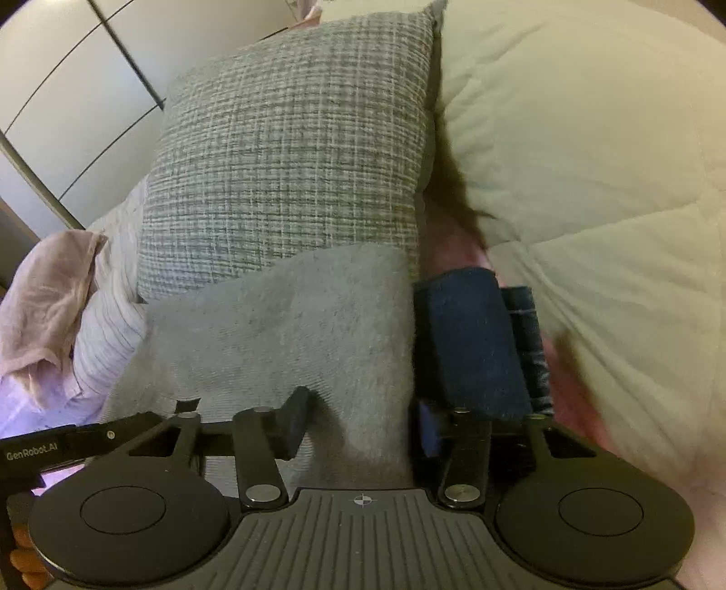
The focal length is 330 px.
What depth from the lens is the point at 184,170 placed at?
0.319 meters

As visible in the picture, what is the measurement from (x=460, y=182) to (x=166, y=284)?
369mm

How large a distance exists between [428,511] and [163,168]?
43.9cm

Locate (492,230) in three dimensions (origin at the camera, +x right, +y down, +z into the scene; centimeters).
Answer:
(14.5, -8.3, 30.7)

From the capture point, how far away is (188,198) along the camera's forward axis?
1.059ft

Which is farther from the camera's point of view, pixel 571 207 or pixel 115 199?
pixel 115 199

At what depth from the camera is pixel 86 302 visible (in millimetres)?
552

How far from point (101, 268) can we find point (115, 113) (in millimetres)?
1237

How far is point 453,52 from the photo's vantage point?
0.777ft

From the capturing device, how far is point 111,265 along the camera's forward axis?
0.593 m

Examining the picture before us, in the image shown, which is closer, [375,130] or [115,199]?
[375,130]

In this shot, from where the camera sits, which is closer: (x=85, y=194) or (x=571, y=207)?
(x=571, y=207)

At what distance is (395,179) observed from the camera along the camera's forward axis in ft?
0.929

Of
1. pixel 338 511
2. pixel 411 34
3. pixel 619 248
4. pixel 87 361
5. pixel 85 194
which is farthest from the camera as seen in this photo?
pixel 85 194

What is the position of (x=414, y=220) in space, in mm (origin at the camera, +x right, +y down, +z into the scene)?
(61, -88, 305)

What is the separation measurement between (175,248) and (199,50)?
1.517m

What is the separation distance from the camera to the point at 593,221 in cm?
16.5

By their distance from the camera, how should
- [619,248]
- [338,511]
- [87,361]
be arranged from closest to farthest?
[338,511] → [619,248] → [87,361]

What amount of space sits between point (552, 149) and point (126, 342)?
57.7 cm

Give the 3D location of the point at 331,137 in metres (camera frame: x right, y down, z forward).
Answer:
(-0.019, -0.160, 0.271)

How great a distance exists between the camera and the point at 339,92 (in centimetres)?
26.0

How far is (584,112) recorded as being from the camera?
0.142 meters

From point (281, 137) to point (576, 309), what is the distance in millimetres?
298
